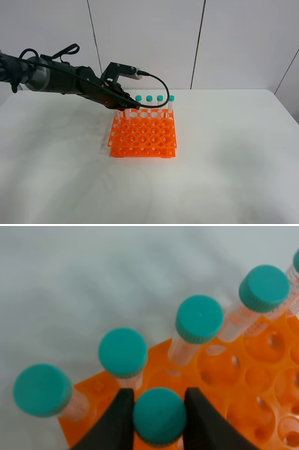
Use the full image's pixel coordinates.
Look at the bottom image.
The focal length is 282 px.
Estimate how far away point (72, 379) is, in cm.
21.1
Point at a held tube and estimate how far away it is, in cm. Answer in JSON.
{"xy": [159, 415], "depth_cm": 10.9}
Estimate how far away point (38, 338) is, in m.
0.22
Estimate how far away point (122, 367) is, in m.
0.12
